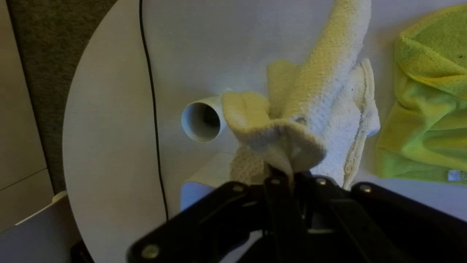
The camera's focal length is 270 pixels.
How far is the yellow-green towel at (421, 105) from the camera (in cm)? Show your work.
Physical span: about 28.5 cm
Endpoints: (421, 21), (421, 179)
Span in pixels = 179 - 21 = 158 px
Distance = focal length * physical span / span in pixels = 270 * 28.5 / 158 = 48.7 cm
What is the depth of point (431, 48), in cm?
43.3
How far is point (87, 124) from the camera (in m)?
0.734
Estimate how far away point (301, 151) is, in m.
0.137
